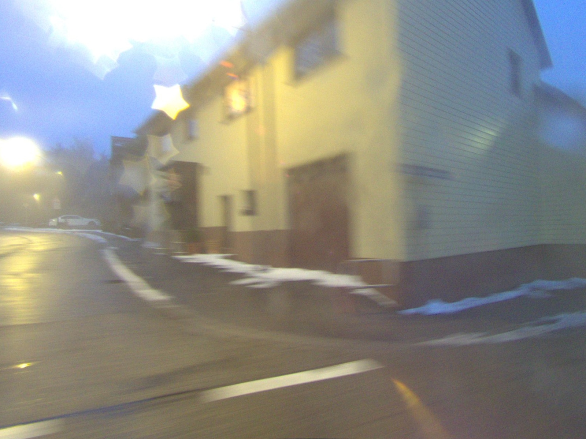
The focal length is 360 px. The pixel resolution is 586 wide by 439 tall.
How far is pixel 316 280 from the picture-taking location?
24.7ft

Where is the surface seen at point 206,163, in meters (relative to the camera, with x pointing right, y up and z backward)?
(-2.97, 1.85, -12.64)

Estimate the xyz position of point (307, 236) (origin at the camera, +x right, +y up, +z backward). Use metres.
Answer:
(0.35, -0.38, -8.57)

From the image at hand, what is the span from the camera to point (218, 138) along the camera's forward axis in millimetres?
11929

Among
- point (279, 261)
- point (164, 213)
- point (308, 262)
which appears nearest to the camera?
point (308, 262)

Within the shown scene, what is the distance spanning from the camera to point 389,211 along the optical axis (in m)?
6.29

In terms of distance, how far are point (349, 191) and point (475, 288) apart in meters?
3.69

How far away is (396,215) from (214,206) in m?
7.47

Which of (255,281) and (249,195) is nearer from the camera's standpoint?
(255,281)

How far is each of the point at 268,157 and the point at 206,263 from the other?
11.4 ft

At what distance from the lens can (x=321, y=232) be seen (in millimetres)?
8133

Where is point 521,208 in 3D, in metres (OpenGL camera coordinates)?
(6.33, 0.29, -9.62)

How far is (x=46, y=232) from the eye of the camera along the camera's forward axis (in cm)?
3918

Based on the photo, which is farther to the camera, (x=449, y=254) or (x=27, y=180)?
(x=27, y=180)

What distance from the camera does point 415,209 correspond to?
646 cm

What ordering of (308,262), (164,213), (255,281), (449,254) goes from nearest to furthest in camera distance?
(449,254) < (255,281) < (308,262) < (164,213)

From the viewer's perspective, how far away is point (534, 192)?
1047 cm

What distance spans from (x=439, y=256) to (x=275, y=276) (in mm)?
3573

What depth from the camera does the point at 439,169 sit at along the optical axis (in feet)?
21.8

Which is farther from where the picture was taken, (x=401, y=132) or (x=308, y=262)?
(x=308, y=262)

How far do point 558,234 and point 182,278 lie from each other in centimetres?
1059

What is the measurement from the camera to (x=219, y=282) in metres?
8.10

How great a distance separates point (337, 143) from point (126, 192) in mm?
21335
